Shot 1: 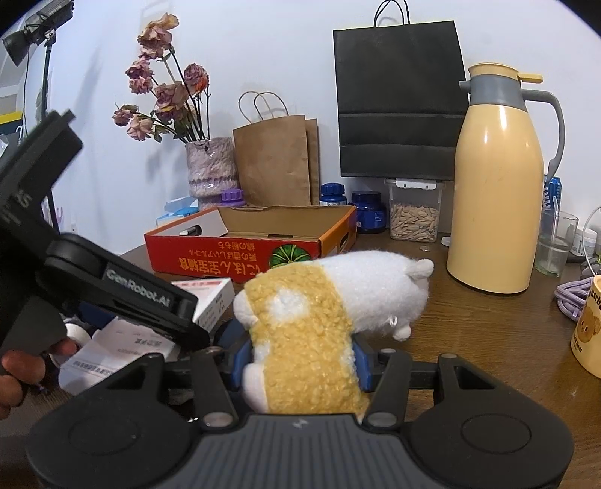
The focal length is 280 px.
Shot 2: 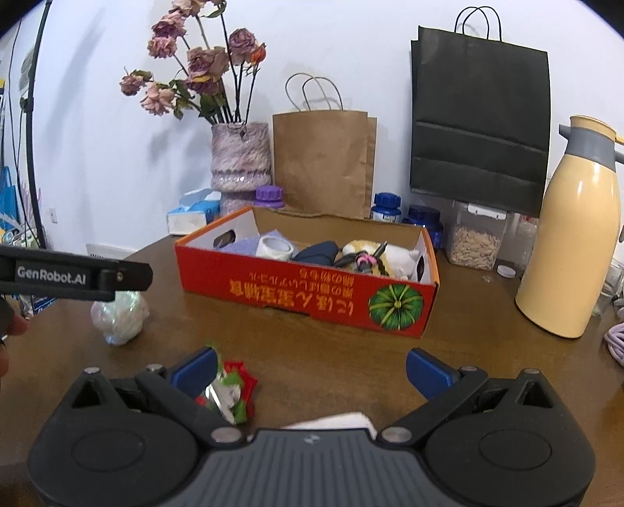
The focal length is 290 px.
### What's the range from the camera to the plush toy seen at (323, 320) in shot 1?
12.2 cm.

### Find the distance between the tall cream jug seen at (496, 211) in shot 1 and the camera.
27.8 cm.

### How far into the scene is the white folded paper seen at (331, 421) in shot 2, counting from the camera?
20.1 cm.

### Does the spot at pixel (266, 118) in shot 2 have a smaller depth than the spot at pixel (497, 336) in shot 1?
No.

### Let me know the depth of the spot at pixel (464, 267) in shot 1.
33.6 cm.

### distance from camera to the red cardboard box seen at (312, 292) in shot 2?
31.9 cm.

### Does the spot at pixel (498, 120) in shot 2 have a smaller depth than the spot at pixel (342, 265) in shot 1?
No.

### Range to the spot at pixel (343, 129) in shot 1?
47.9 cm.

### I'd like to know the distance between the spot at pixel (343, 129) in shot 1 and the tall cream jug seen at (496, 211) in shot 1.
32.3 cm.

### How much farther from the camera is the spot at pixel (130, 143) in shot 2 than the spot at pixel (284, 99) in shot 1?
12.5 cm.

